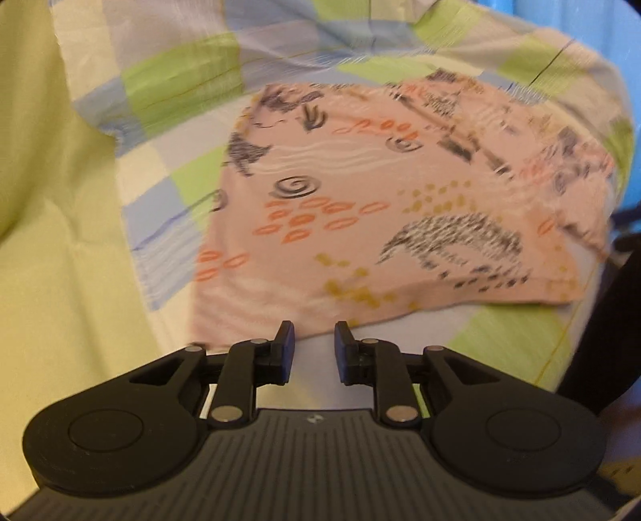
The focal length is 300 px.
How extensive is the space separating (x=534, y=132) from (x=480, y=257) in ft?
0.924

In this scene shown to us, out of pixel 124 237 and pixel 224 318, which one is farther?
pixel 124 237

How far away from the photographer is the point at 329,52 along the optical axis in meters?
0.457

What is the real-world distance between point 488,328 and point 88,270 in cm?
34.6

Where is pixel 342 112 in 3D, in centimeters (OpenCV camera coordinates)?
(2.9, -16.5, 31.7)

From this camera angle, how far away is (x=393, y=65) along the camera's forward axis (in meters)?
0.467

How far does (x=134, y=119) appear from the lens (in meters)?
0.318

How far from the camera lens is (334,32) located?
1.427 ft

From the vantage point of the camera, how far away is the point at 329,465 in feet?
0.151

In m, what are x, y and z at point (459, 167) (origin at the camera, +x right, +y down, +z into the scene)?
(0.136, -0.085, 0.255)

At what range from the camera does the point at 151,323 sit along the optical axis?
0.189 metres

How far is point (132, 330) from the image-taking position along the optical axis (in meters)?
0.191

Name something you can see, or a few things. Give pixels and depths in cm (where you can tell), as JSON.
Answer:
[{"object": "plain yellow-green sheet", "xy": [51, 261]}, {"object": "pink shirt", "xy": [361, 209], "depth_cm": 22.5}]

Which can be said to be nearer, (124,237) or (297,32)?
(124,237)

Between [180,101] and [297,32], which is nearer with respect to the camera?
[180,101]

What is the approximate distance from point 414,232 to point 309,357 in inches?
4.48

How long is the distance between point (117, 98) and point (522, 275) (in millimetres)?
462

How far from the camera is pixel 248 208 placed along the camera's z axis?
235mm
